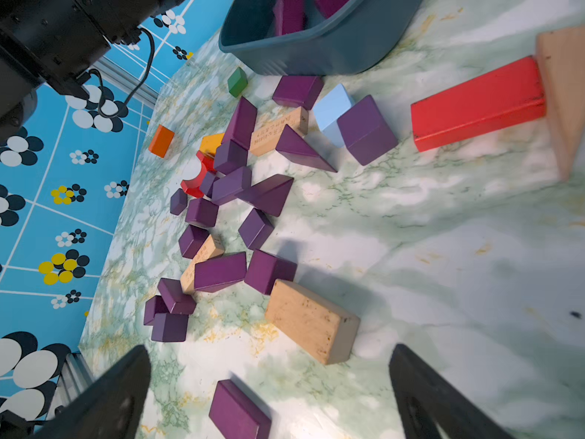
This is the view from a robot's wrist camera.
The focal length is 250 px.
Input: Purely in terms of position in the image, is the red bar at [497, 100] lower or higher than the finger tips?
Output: In the image, the red bar at [497, 100] appears higher than the finger tips.
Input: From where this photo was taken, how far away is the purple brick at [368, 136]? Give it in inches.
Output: 6.9 inches or so.
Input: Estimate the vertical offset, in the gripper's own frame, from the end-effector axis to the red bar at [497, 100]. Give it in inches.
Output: Shift 3.2 inches up.
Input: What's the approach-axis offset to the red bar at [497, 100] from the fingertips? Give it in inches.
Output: Around 3.6 inches to go.
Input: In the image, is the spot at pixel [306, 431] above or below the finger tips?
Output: The spot at pixel [306, 431] appears below the finger tips in the image.
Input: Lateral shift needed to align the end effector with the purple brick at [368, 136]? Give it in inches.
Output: Best guess: 2.9 inches to the right.
